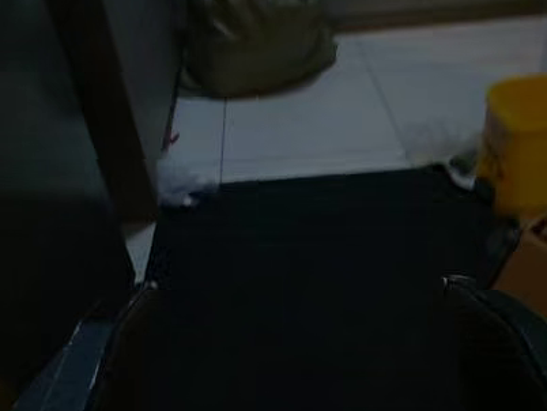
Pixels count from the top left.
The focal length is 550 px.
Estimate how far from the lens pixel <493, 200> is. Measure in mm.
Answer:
That's 1252mm.
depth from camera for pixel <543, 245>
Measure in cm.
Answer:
The camera is 81.5cm from pixel <543, 245>.
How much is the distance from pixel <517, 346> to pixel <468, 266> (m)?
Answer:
About 1.099m apart.
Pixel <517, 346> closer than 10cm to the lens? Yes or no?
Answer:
Yes
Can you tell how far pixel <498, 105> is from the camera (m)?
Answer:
Its depth is about 1.203m.
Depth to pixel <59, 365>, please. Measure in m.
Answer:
Roughly 0.077m.
